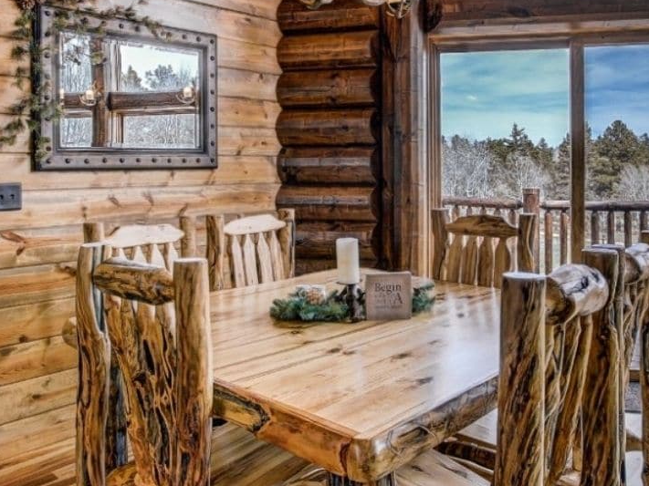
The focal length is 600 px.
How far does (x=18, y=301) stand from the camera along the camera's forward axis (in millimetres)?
2886

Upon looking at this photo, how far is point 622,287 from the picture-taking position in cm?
140

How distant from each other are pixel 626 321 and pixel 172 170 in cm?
260

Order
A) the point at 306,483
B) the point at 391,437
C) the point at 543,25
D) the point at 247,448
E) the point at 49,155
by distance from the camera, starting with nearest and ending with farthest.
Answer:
the point at 391,437
the point at 306,483
the point at 247,448
the point at 49,155
the point at 543,25

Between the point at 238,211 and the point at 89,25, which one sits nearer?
the point at 89,25

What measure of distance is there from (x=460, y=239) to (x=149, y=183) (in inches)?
67.9

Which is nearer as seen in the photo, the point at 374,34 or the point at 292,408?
the point at 292,408

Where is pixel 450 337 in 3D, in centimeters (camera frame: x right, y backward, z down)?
(39, -187, 29)

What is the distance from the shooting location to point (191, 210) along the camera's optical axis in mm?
3549

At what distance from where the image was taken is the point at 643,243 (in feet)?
6.04

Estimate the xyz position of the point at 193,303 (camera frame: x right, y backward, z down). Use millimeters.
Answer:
(-273, -1269, 123)

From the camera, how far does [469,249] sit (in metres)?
2.84

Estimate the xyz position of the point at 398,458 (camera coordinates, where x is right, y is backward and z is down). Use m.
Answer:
(0.15, -1.24, 0.43)

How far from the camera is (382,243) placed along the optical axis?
12.9ft

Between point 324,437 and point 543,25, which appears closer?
point 324,437

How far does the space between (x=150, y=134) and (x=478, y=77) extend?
83.4 inches

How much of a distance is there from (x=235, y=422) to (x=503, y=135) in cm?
304

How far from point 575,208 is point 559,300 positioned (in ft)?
9.62

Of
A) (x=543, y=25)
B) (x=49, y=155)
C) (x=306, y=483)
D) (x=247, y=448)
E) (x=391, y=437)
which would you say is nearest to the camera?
(x=391, y=437)

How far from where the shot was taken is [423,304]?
216cm

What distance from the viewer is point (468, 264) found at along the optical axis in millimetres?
2823

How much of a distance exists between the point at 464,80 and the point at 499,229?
1511 millimetres

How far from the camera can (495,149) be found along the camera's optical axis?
3.92 meters
